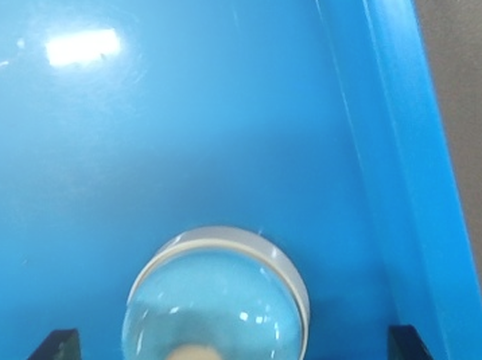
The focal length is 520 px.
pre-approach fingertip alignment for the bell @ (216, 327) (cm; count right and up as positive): (-0.5, 0.7)
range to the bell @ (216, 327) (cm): 15.6
